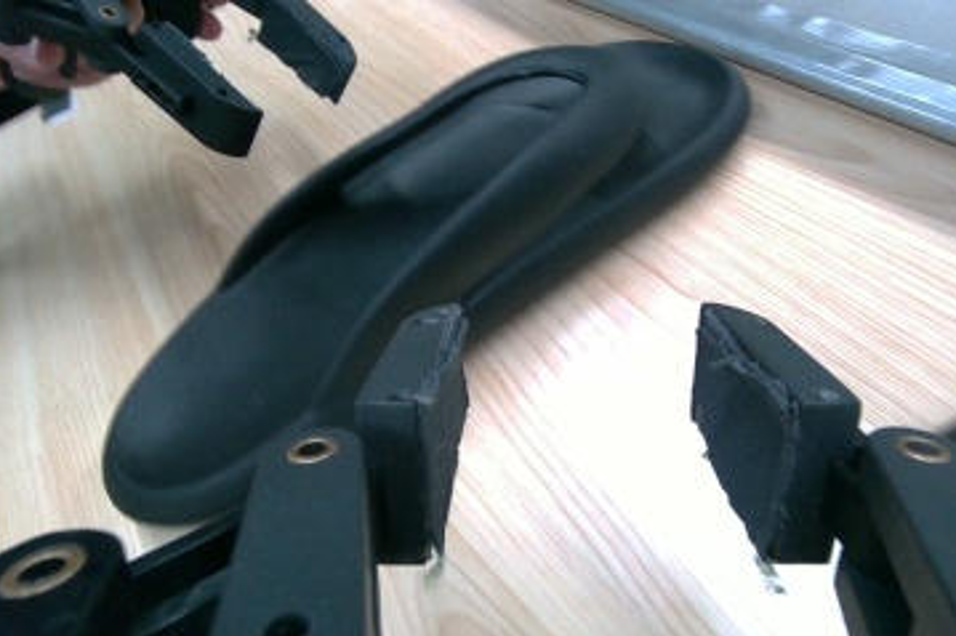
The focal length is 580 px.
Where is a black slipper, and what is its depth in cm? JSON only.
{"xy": [552, 150], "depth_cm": 18.2}
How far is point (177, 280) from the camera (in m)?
0.278
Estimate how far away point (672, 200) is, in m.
0.236
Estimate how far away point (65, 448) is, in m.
0.234
